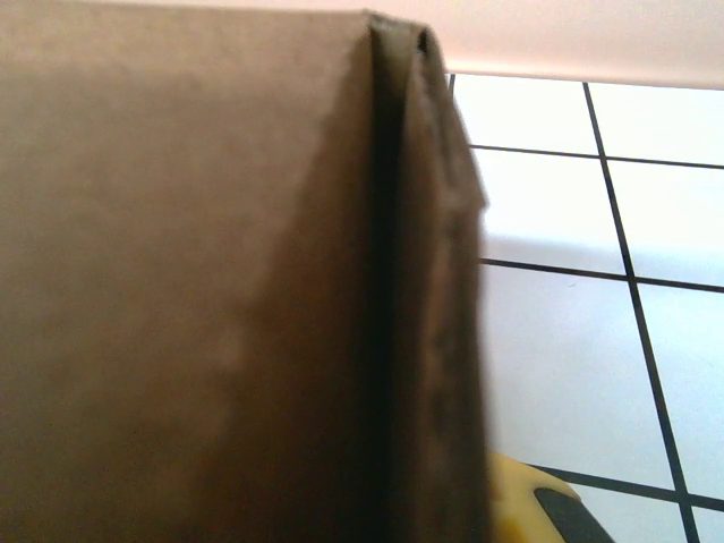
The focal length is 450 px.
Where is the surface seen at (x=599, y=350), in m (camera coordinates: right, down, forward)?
(0.103, 0.034, 0.192)

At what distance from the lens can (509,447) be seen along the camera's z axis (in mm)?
167

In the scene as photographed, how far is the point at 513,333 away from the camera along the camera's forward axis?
199mm

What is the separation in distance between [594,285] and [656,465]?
84 millimetres

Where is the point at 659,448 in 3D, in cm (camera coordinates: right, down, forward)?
(11.1, 6.6, 16.4)

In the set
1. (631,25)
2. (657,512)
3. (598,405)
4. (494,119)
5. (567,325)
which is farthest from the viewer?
(631,25)

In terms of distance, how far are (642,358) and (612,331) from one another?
0.053ft

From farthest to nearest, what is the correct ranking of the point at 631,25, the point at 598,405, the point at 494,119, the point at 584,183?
the point at 631,25 → the point at 494,119 → the point at 584,183 → the point at 598,405

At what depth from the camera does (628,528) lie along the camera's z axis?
148mm

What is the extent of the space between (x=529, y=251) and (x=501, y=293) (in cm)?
3.3

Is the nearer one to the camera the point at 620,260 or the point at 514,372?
the point at 514,372

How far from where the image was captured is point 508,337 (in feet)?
0.650

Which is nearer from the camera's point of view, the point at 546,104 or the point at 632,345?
the point at 632,345

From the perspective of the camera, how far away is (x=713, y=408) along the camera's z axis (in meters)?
0.173

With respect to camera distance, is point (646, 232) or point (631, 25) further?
point (631, 25)

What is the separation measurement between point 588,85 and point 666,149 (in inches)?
3.39

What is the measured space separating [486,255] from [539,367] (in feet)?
0.215

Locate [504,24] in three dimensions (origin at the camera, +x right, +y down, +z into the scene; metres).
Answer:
(0.114, -0.198, 0.357)

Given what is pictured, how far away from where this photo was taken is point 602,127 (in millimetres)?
301

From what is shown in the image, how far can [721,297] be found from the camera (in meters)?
0.208

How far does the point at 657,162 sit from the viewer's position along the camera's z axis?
275 mm

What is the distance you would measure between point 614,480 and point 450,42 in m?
0.341

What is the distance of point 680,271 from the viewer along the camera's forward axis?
0.219m
